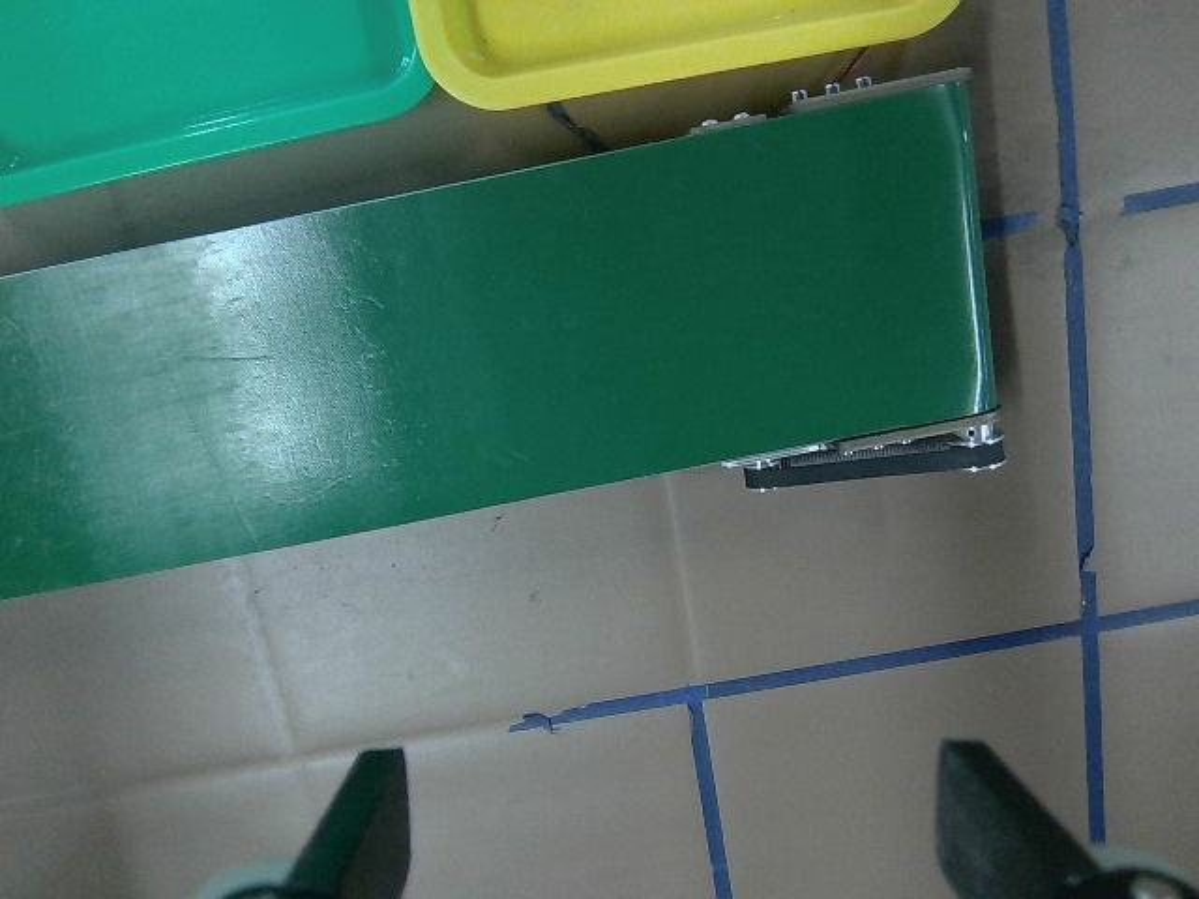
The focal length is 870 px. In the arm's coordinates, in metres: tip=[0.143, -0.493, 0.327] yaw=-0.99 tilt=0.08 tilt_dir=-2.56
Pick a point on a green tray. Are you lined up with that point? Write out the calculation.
Green tray: pixel (118, 88)
Going straight down, the gripper lands at: (629, 478)
Gap right in the picture ≈ -0.253 m
Gap up in the picture ≈ 0.194 m
Picture right, in the arm's axes = (cos(yaw), sin(yaw)) = (cos(-0.99), sin(-0.99)) = (0.549, -0.836)
Picture up, in the arm's axes = (-sin(yaw), cos(yaw)) = (0.836, 0.549)
Move = gap right × picture right + gap up × picture up = -0.253 × (0.549, -0.836) + 0.194 × (0.836, 0.549) = (0.023, 0.318) m
Target = tip + move = (0.143, -0.493) + (0.023, 0.318) = (0.166, -0.175) m
Distance to move = √(0.023² + 0.318²) = 0.319 m
Lined up (within 0.02 m)? 0.319 ≥ 0.02, so no
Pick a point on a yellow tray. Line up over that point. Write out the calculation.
Yellow tray: pixel (501, 55)
Going straight down, the gripper lands at: (629, 478)
Gap right in the picture ≈ -0.060 m
Gap up in the picture ≈ 0.206 m
Picture right, in the arm's axes = (cos(yaw), sin(yaw)) = (cos(-0.99), sin(-0.99)) = (0.549, -0.836)
Picture up, in the arm's axes = (-sin(yaw), cos(yaw)) = (0.836, 0.549)
Move = gap right × picture right + gap up × picture up = -0.060 × (0.549, -0.836) + 0.206 × (0.836, 0.549) = (0.139, 0.163) m
Target = tip + move = (0.143, -0.493) + (0.139, 0.163) = (0.282, -0.330) m
Distance to move = √(0.139² + 0.163²) = 0.214 m
Lined up already (within 0.02 m)? 0.214 ≥ 0.02, so no
